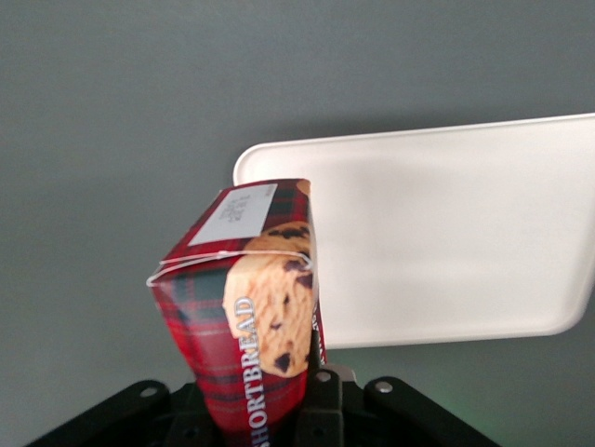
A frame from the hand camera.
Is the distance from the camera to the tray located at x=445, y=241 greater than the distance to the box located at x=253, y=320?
yes
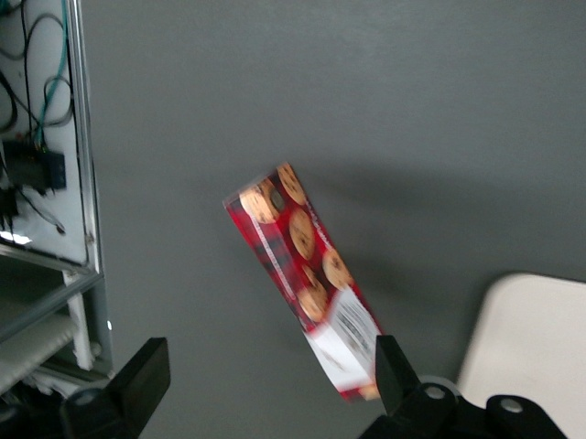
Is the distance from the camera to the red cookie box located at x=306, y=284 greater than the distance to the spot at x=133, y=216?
no
